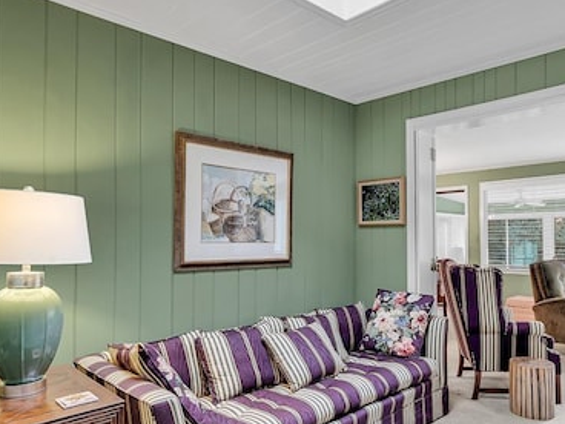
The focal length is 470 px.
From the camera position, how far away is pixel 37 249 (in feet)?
5.93

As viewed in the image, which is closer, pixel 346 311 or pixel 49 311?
pixel 49 311

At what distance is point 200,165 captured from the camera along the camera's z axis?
304cm

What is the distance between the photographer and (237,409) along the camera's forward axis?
229 centimetres

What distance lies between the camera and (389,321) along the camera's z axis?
10.4 feet

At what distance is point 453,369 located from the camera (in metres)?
4.24

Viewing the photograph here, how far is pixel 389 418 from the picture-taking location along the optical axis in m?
2.60

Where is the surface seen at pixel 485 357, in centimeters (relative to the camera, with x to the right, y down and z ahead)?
(158, 112, 343)

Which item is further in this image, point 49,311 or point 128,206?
point 128,206

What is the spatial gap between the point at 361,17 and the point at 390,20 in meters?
0.17

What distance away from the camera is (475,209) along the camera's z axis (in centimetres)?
742

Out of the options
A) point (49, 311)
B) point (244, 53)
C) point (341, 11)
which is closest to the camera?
point (49, 311)

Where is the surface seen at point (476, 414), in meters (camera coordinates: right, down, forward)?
(1.35, 1.40, 3.07)

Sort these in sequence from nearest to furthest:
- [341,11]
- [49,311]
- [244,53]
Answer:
[49,311], [341,11], [244,53]

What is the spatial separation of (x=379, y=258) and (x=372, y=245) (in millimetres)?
140

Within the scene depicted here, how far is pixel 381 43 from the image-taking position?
2.94 metres

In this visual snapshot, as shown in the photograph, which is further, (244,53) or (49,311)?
(244,53)

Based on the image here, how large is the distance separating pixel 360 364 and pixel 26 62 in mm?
2433

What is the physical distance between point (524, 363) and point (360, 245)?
62.5 inches

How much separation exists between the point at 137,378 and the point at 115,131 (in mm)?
1365

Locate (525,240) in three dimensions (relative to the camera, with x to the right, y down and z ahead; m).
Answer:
(3.76, 0.44, 6.82)

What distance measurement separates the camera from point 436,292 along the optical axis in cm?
380

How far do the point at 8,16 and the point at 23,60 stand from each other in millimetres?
204
